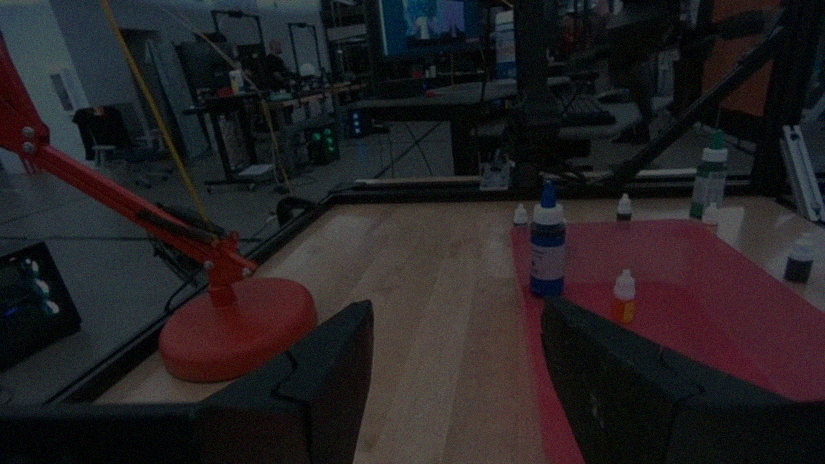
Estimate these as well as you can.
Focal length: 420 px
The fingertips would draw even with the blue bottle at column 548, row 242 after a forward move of 28.8 cm.
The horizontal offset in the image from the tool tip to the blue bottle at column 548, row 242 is 11.9 cm right.
